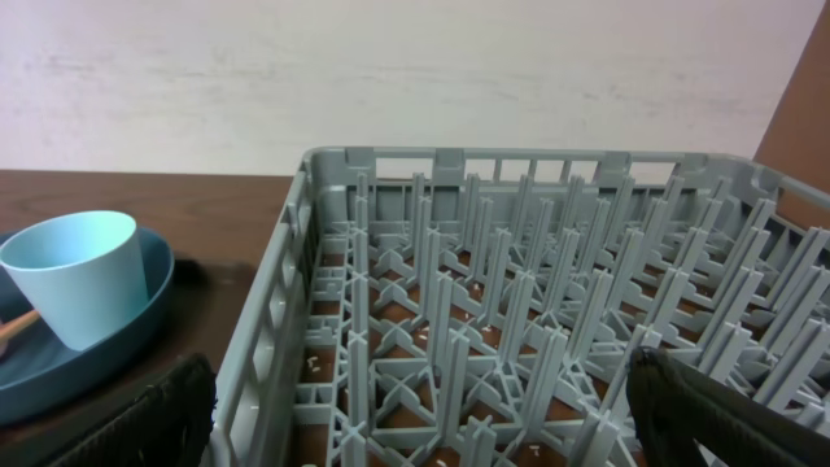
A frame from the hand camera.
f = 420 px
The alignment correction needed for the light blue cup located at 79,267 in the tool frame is 20.8 cm to the left and 5.8 cm down.
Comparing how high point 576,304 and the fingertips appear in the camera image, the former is higher.
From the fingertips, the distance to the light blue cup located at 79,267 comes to 26.6 cm.
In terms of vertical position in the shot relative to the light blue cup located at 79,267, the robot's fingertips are further down.
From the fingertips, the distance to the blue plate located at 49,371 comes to 25.3 cm.
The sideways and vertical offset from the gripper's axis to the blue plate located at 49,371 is 20.5 cm to the left and 9.9 cm down.
